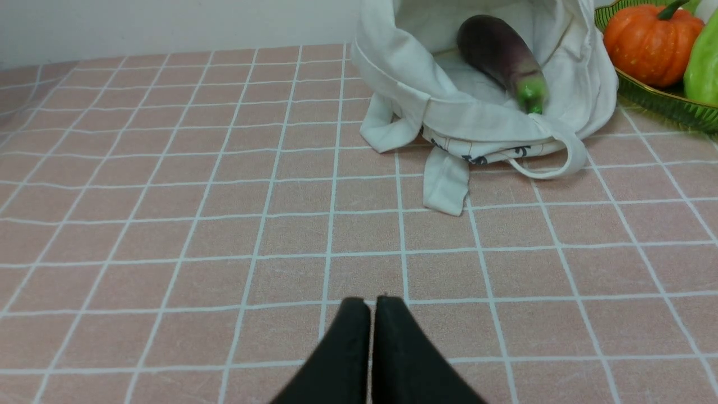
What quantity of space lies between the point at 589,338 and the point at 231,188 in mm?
256

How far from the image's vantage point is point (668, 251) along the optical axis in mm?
308

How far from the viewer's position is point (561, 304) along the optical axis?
0.283 meters

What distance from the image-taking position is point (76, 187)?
0.385 metres

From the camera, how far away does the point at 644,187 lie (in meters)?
0.351

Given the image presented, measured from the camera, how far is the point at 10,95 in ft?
1.649

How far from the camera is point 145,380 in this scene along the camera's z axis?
26.1 cm

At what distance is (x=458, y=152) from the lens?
13.65 inches

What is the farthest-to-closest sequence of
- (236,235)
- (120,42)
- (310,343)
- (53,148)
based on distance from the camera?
1. (120,42)
2. (53,148)
3. (236,235)
4. (310,343)

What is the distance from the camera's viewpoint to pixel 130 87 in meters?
0.502

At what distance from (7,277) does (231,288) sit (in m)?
0.146

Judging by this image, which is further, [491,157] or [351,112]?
[351,112]

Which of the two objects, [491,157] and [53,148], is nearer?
[491,157]

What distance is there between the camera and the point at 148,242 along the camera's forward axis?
0.337 metres

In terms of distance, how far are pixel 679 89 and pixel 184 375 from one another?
0.446 meters

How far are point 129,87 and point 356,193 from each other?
28.5 cm

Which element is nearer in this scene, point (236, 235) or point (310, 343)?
point (310, 343)

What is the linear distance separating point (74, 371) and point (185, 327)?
0.191 ft

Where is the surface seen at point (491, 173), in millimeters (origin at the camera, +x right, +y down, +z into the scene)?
(96, -26, 373)

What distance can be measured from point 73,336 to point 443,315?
20.7 cm

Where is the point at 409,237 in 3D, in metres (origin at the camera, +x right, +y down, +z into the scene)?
(0.031, 0.019, 0.329)

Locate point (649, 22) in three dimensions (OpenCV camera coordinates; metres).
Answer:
(0.235, -0.151, 0.414)

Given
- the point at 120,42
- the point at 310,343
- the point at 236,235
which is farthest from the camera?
the point at 120,42
